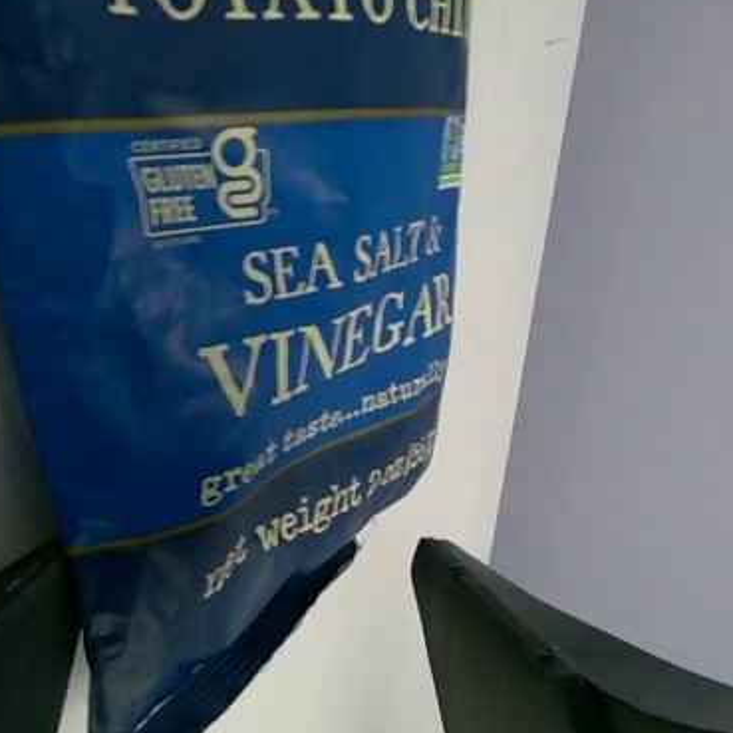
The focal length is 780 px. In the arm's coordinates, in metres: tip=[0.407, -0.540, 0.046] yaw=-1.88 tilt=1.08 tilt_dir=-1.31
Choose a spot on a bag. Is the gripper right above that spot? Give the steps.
Bag: at (215, 157)
Where the gripper would land: (235, 553)
Gap right in the picture ≈ -0.002 m
Gap up in the picture ≈ 0.072 m
Picture right, in the arm's axes = (cos(yaw), sin(yaw)) = (cos(-1.88), sin(-1.88)) = (-0.304, -0.953)
Picture up, in the arm's axes = (-sin(yaw), cos(yaw)) = (0.953, -0.304)
Move = gap right × picture right + gap up × picture up = -0.002 × (-0.304, -0.953) + 0.072 × (0.953, -0.304) = (0.069, -0.020) m
Goal = tip + move = (0.407, -0.540) + (0.069, -0.020) = (0.476, -0.560) m
Distance to move = √(0.069² + (-0.020)²) = 0.072 m
Lined up (within 0.02 m)? 0.072 ≥ 0.02, so no
